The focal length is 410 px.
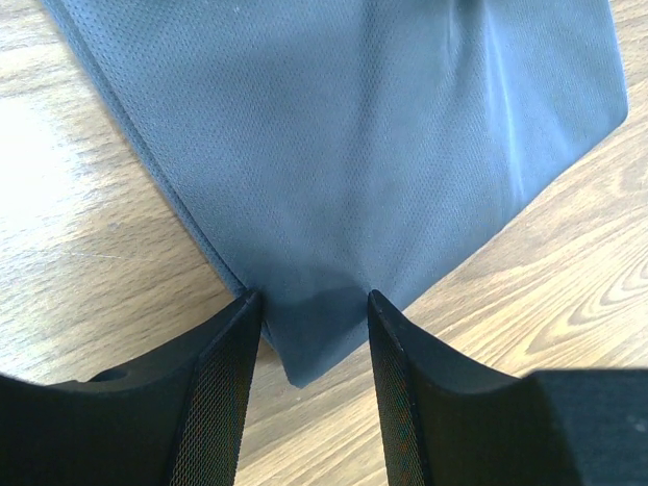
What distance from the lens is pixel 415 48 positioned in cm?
14.8

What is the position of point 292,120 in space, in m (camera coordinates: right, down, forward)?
(-0.011, -0.042, 0.139)

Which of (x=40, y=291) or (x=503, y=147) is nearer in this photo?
(x=40, y=291)

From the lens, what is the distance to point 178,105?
0.409ft

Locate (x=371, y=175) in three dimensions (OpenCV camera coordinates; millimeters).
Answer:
(18, -26, 155)

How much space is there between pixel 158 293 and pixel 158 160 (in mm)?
44

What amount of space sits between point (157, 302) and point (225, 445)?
0.06 metres

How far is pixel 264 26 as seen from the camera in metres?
0.13

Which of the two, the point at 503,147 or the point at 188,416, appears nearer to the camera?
the point at 188,416

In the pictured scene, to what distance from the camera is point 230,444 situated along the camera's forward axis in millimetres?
108

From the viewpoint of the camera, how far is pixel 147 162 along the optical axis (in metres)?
0.13

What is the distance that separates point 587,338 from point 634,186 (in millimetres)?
97

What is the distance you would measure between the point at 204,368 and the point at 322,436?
0.370 ft

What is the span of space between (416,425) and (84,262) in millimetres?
110

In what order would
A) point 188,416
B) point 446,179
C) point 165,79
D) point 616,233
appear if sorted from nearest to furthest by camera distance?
point 188,416, point 165,79, point 446,179, point 616,233

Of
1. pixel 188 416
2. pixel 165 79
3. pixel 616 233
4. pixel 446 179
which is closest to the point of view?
pixel 188 416

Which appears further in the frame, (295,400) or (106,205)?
(295,400)

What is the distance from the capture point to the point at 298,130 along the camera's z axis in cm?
14.1

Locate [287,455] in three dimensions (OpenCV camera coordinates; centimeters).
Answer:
(-1.6, 9.2, 17.4)

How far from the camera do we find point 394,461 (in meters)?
0.09

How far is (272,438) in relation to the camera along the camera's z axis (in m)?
0.17

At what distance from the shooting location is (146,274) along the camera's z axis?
134 millimetres

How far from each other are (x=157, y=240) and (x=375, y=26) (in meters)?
0.10
